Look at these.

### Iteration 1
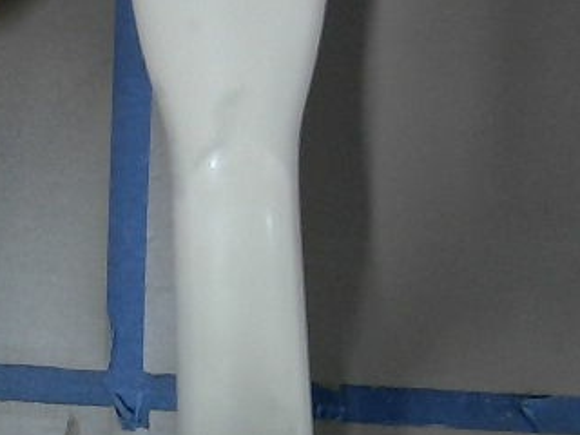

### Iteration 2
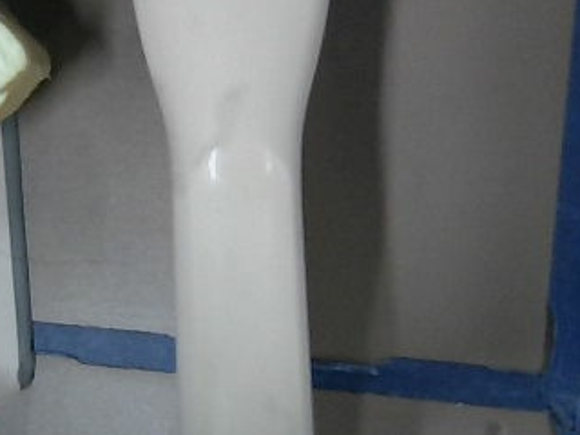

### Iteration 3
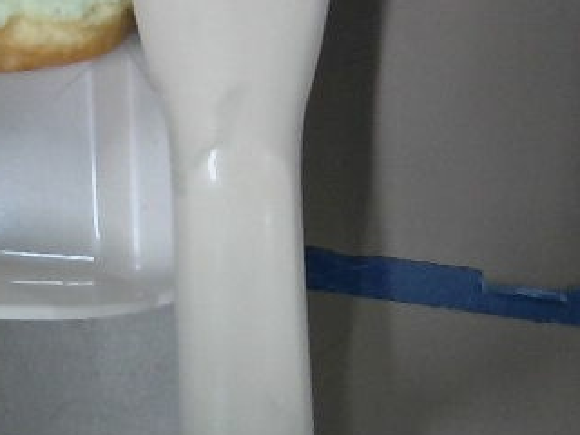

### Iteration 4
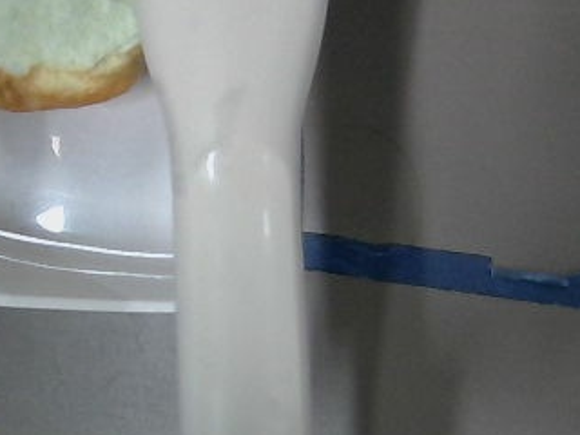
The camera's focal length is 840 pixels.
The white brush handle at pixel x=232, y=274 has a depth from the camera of 14.0 cm.
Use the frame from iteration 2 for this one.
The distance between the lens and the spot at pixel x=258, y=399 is 13.7 cm.
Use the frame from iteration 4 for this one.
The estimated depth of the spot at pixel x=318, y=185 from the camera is 22.7 cm.
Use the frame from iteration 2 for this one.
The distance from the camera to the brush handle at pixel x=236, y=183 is 14.0 cm.
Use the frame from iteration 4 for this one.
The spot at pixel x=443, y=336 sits 22.6 cm from the camera.
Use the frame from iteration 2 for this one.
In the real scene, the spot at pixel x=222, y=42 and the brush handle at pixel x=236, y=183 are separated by 2.4 cm, point to point.
